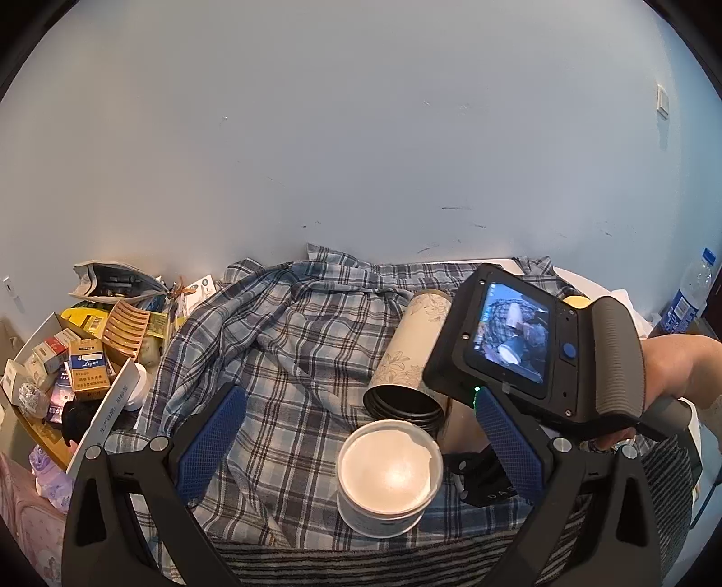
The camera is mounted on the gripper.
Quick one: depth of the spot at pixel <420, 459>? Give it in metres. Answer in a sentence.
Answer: From the viewpoint of this photo, the spot at pixel <420, 459> is 0.137 m away.
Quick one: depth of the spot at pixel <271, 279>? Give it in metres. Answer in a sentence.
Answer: From the viewpoint of this photo, the spot at pixel <271, 279> is 0.436 m away.
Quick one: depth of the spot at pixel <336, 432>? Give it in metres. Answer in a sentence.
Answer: From the viewpoint of this photo, the spot at pixel <336, 432> is 0.280 m away.
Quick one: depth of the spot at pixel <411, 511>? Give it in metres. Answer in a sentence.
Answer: From the viewpoint of this photo, the spot at pixel <411, 511> is 0.116 m away.
